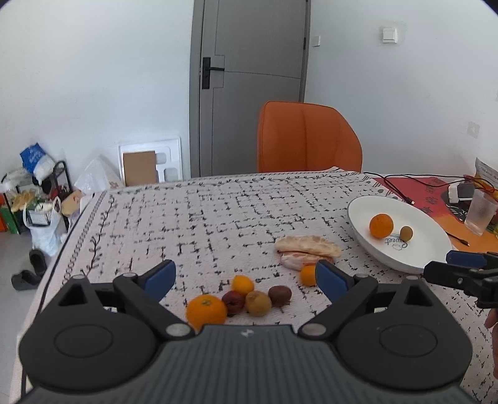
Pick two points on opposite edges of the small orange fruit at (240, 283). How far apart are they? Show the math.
Real size ≈ 2.6 cm
Opposite edges: (232, 280), (254, 289)
Apparent size = √((254 - 232)² + (289 - 280)²) = 24 px
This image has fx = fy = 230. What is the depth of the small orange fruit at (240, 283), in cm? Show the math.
Depth = focal length · real size / apparent size = 230 · 2.6 / 24 = 24.9 cm
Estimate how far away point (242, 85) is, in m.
1.51
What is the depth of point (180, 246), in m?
0.31
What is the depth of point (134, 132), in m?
1.45
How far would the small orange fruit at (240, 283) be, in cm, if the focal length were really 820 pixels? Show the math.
Depth = focal length · real size / apparent size = 820 · 2.6 / 24 = 88.8 cm
